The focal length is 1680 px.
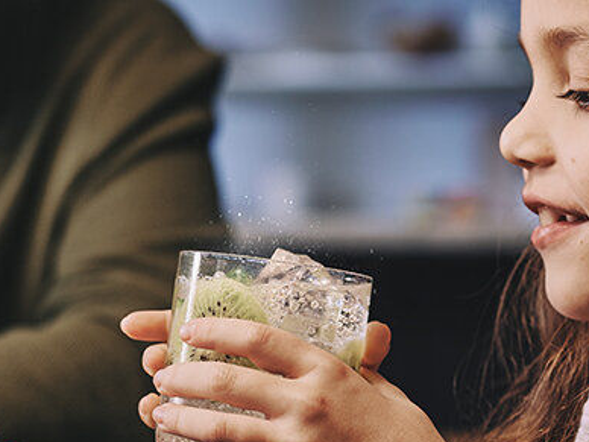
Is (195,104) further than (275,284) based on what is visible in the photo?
Yes

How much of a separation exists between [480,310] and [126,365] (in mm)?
1963

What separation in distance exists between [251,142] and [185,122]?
331 cm

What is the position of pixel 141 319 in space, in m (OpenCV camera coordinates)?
(-0.08, 0.05, 0.90)

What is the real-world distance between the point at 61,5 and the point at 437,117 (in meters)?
3.24

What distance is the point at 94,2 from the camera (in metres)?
1.87

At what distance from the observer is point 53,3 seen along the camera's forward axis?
188 centimetres

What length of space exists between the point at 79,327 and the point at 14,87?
0.49 meters

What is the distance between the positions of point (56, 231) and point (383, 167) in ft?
11.1

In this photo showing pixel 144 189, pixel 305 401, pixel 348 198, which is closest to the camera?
pixel 305 401

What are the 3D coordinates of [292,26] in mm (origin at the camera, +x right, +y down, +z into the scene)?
(-7, -596, 5129)

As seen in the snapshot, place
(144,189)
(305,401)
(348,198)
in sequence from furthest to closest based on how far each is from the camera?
(348,198), (144,189), (305,401)

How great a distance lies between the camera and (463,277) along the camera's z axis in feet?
11.4

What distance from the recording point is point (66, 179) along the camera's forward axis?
1713 millimetres

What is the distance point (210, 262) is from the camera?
32.1 inches

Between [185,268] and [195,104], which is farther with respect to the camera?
[195,104]

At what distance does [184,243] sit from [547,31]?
736 mm

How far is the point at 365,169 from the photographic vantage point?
199 inches

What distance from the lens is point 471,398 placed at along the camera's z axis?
1.40 metres

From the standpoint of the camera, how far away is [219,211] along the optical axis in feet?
5.53

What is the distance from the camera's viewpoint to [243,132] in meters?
5.06

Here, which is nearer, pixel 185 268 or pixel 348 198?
pixel 185 268

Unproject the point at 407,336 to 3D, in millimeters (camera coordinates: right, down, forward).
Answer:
(202, 206, 3021)
